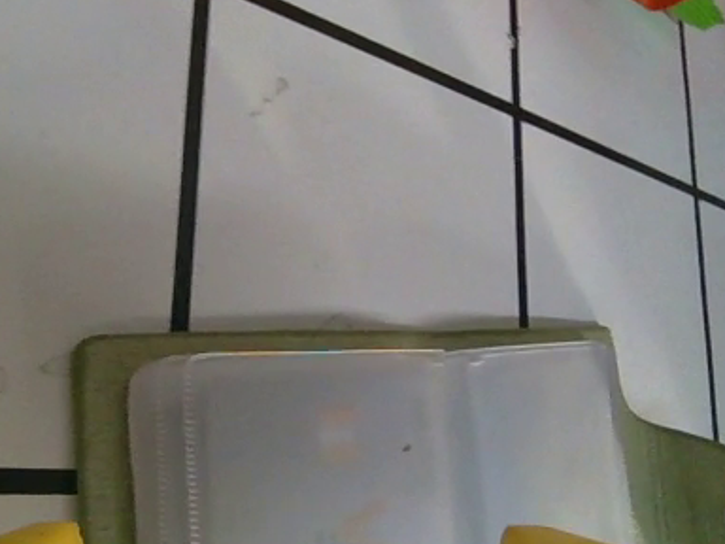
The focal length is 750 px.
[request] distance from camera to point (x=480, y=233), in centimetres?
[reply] 19.3 centimetres
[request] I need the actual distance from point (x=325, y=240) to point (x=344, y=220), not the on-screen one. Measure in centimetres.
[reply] 0.8 centimetres
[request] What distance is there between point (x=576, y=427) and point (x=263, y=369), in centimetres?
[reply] 9.2 centimetres
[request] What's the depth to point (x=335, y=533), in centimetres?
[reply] 13.3 centimetres
